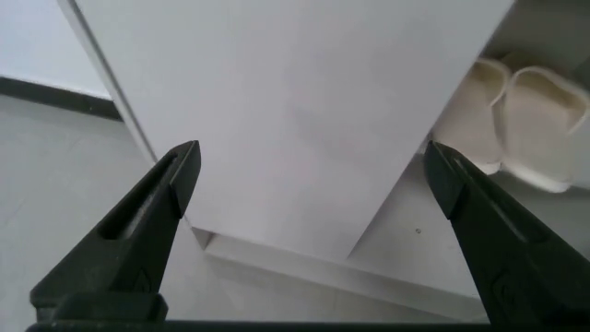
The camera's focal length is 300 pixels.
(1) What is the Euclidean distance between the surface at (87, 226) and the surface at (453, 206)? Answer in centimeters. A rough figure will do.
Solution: Around 65 cm.
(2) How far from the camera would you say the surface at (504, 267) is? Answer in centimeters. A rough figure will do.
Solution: It's 8 cm away.
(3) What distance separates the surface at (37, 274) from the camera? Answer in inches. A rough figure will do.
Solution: The depth is 20 in.
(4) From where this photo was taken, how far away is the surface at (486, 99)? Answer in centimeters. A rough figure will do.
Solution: About 30 cm from the camera.
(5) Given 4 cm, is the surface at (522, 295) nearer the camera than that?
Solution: No.
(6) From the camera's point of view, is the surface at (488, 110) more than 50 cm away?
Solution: No.
